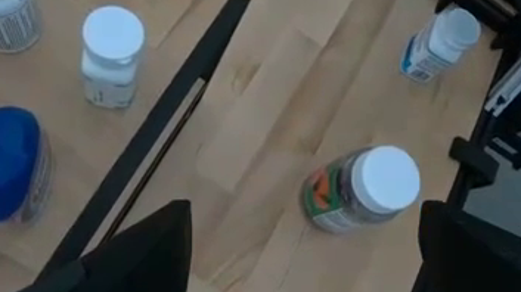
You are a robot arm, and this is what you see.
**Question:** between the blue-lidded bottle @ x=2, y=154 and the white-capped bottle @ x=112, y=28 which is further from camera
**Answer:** the white-capped bottle

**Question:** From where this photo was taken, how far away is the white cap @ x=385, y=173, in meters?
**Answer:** 0.363 meters

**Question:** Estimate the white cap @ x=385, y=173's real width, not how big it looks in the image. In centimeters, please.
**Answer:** 5.3 centimeters

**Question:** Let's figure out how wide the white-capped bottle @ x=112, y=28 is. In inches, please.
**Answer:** 1.5 inches

